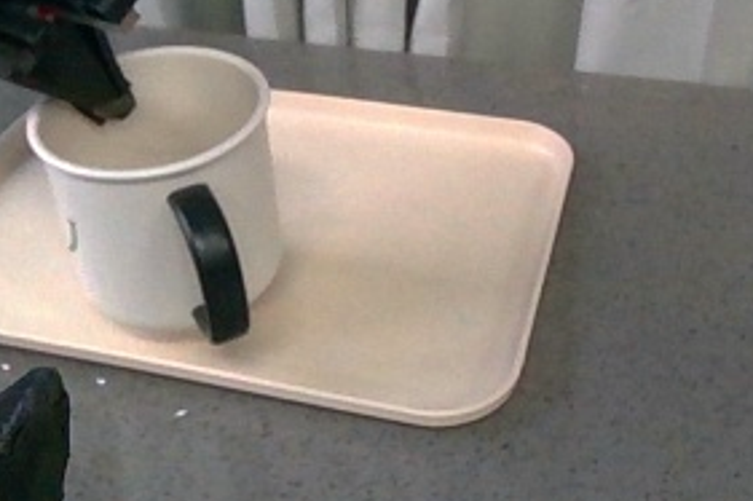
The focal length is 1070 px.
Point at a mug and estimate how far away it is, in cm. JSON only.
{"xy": [164, 191], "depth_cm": 39.6}
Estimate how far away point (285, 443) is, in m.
0.41
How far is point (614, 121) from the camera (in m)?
0.62
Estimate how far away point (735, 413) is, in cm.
42.3
